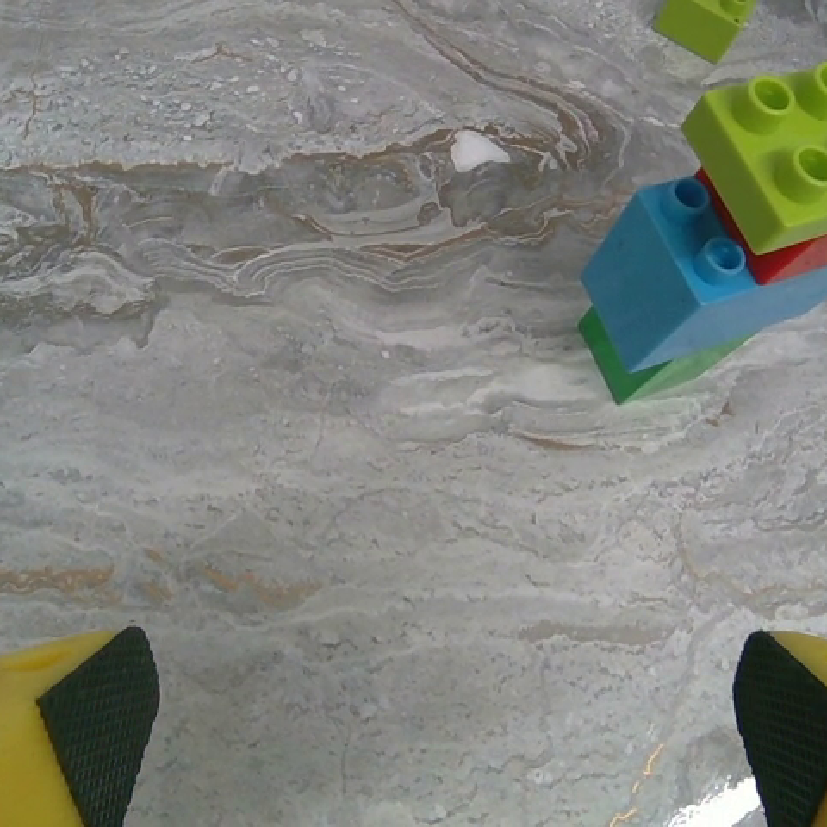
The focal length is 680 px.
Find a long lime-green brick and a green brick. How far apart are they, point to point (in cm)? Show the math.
Long lime-green brick: pixel (779, 145), depth ≈ 12.4 cm
Green brick: pixel (703, 26), depth ≈ 27.3 cm
Gap in the image plane ≈ 11.8 cm
Depth gap = 27.3 − 12.4 = 14.9 cm
Total distance = √(gap in the image plane² + depth gap²) = √(11.8² + 14.9²) = 19.0 cm
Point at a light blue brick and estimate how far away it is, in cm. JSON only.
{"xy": [672, 288], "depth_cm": 15.2}
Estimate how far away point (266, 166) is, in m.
0.23
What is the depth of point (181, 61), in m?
0.24
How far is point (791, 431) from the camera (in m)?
0.23
